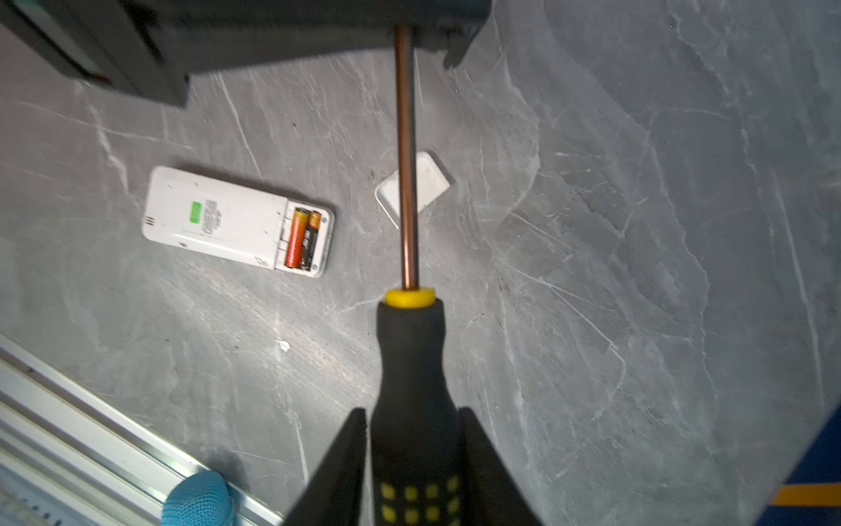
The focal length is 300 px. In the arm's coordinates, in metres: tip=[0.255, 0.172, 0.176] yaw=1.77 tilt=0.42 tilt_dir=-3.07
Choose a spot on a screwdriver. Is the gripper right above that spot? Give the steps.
Screwdriver: pixel (433, 490)
Going straight down, the gripper lands at: (407, 423)
Gap right in the image ~ 0.005 m
Gap up in the image ~ -0.001 m
Image right, in the arm's axes = (cos(yaw), sin(yaw)) = (cos(1.77), sin(1.77)) = (-0.198, 0.980)
Image up, in the arm's axes = (-sin(yaw), cos(yaw)) = (-0.980, -0.198)
Move = gap right * image right + gap up * image up = 0.005 * (-0.198, 0.980) + (-0.001) * (-0.980, -0.198) = (0.000, 0.005) m
New position = tip + move = (0.255, 0.172) + (0.000, 0.005) = (0.255, 0.177) m
Length of the move = sqrt(0.000**2 + 0.005**2) = 0.005 m
Lined up (within 0.02 m)? 0.005 < 0.02, so yes
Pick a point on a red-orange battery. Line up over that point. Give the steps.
Red-orange battery: pixel (302, 214)
Going straight down, the gripper lands at: (407, 423)
Gap right in the image ~ -0.075 m
Gap up in the image ~ 0.073 m
Image right, in the arm's axes = (cos(yaw), sin(yaw)) = (cos(1.77), sin(1.77)) = (-0.198, 0.980)
Image up, in the arm's axes = (-sin(yaw), cos(yaw)) = (-0.980, -0.198)
Move = gap right * image right + gap up * image up = -0.075 * (-0.198, 0.980) + 0.073 * (-0.980, -0.198) = (-0.057, -0.088) m
New position = tip + move = (0.255, 0.172) + (-0.057, -0.088) = (0.198, 0.084) m
Length of the move = sqrt((-0.057)**2 + (-0.088)**2) = 0.105 m
Lined up before moving (within 0.02 m)? 0.105 >= 0.02, so no
